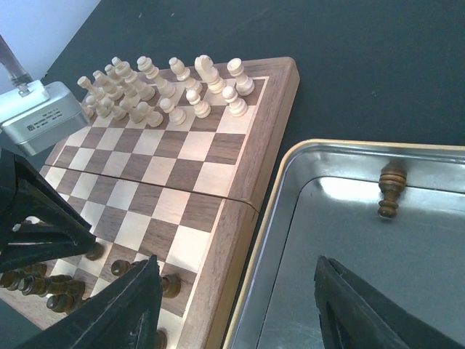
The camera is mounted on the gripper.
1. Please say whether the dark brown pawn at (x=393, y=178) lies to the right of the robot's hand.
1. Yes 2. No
1
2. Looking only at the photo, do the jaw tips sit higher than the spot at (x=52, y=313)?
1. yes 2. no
1
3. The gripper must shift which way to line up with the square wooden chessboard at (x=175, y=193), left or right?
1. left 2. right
1
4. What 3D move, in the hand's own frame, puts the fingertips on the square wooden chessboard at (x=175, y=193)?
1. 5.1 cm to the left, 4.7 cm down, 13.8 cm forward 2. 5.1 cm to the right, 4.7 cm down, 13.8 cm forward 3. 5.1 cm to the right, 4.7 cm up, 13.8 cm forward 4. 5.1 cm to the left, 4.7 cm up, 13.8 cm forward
1
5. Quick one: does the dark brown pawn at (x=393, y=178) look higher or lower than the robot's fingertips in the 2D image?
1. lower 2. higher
2
